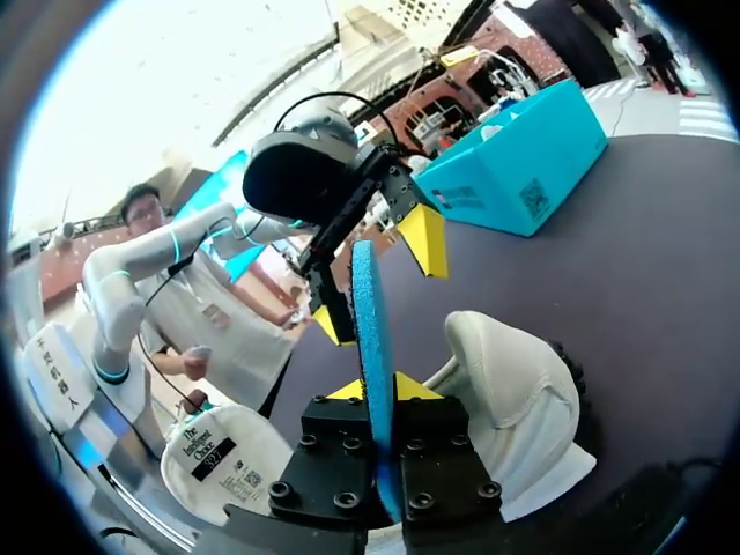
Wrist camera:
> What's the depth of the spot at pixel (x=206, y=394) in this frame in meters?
1.443
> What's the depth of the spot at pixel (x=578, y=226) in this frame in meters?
0.221
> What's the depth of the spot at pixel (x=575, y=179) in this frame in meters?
0.261
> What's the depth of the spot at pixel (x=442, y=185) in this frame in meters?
0.431
